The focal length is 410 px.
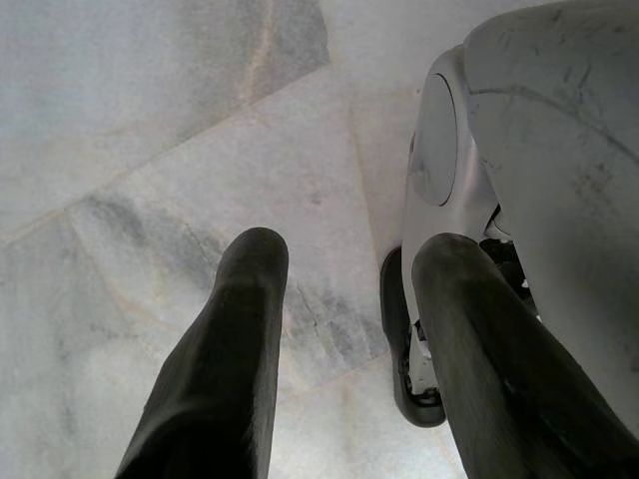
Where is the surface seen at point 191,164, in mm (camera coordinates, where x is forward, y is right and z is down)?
(495, -156, -93)

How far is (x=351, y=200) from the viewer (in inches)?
19.25

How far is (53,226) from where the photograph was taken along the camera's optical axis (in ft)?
1.652

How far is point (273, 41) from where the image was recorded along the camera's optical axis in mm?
484

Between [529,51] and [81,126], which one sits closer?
[529,51]

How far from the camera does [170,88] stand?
0.491 m

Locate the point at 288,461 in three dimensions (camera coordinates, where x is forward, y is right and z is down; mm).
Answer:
(506, -39, 276)

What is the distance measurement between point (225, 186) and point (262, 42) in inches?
6.99

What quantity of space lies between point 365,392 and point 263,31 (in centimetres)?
45.5

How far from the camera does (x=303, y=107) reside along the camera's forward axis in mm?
486

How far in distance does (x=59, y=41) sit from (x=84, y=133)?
4.49 inches

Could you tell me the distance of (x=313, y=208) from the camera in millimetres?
492

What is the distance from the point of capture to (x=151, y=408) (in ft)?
0.202

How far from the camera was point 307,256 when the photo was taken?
49.6 cm

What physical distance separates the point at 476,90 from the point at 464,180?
44mm

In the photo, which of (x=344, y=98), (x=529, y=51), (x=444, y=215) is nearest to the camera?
(x=529, y=51)

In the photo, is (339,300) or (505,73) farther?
(339,300)
